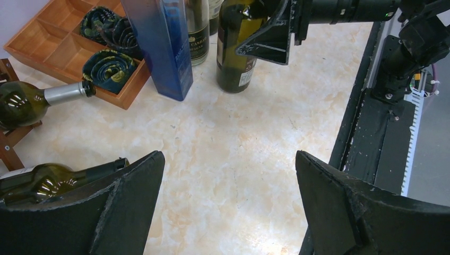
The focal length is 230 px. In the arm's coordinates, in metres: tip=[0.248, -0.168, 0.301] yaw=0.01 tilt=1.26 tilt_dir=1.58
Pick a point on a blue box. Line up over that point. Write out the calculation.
Blue box: pixel (156, 17)
Going straight down, the gripper lands at: (228, 198)
Error right in the picture ≈ -0.087 m
Error up in the picture ≈ 0.191 m
Picture right, in the arm's axes = (cos(yaw), sin(yaw)) = (cos(0.01), sin(0.01)) = (1.000, 0.010)
Picture up, in the arm's axes = (-sin(yaw), cos(yaw)) = (-0.010, 1.000)
Move = error right × picture right + error up × picture up = -0.087 × (1.000, 0.010) + 0.191 × (-0.010, 1.000) = (-0.089, 0.190) m
New position = tip + move = (0.248, -0.168) + (-0.089, 0.190) = (0.159, 0.022) m
Length of the move = √((-0.089)² + 0.190²) = 0.210 m
Lined up before moving (within 0.02 m)? 0.210 ≥ 0.02, so no
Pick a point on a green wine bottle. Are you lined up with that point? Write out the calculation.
Green wine bottle: pixel (32, 184)
Going straight down, the gripper lands at: (228, 198)
Error right in the picture ≈ -0.266 m
Error up in the picture ≈ 0.007 m
Picture right, in the arm's axes = (cos(yaw), sin(yaw)) = (cos(0.01), sin(0.01)) = (1.000, 0.010)
Picture up, in the arm's axes = (-sin(yaw), cos(yaw)) = (-0.010, 1.000)
Move = error right × picture right + error up × picture up = -0.266 × (1.000, 0.010) + 0.007 × (-0.010, 1.000) = (-0.266, 0.004) m
New position = tip + move = (0.248, -0.168) + (-0.266, 0.004) = (-0.018, -0.164) m
Length of the move = √((-0.266)² + 0.004²) = 0.266 m
Lined up (within 0.02 m)? 0.266 ≥ 0.02, so no
